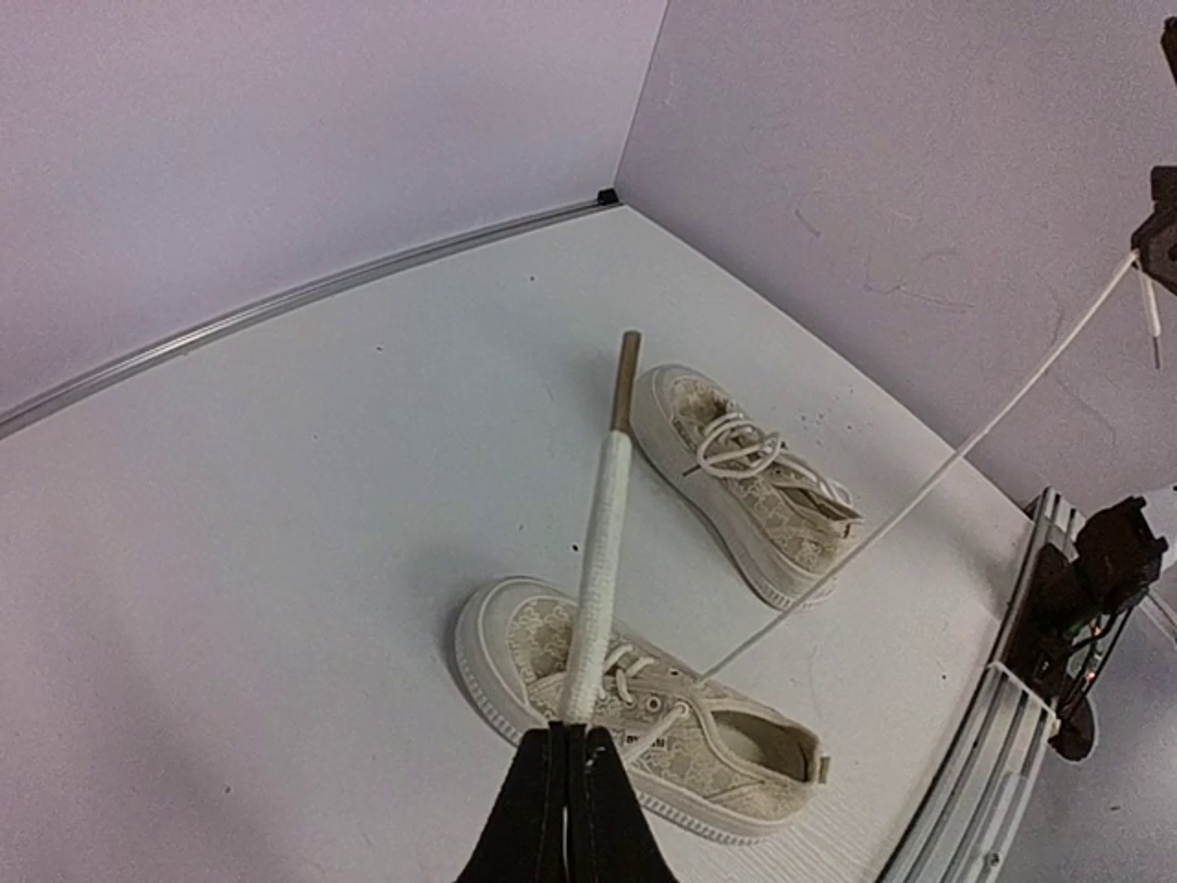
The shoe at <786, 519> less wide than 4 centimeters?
No.

